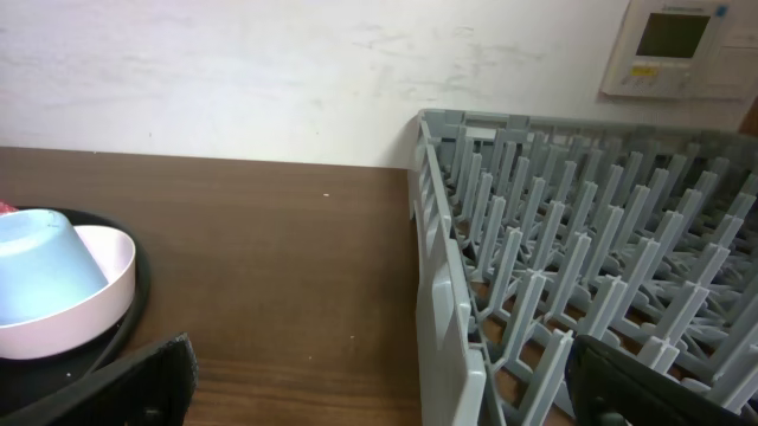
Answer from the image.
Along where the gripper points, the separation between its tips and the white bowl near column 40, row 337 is thirteen centimetres.
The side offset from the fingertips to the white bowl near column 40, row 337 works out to twenty-three centimetres to the left.
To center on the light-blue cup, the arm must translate left.
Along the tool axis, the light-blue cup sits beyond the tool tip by fifteen centimetres.
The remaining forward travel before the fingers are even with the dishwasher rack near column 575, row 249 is nineteen centimetres.
